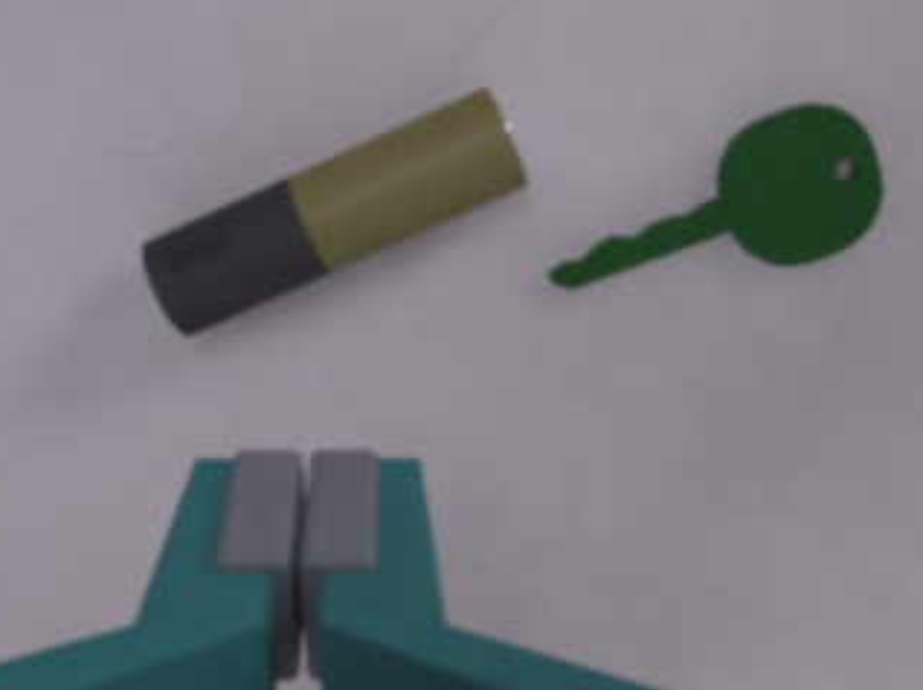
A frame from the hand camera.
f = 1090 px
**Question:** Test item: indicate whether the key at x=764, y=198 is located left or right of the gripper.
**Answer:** right

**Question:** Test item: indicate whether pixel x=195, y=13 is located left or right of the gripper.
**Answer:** left

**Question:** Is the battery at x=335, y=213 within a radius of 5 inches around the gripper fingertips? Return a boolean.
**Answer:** true

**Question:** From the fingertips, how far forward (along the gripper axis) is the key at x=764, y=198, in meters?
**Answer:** 0.086

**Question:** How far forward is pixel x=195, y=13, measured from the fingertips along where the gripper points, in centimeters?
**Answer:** 10.0

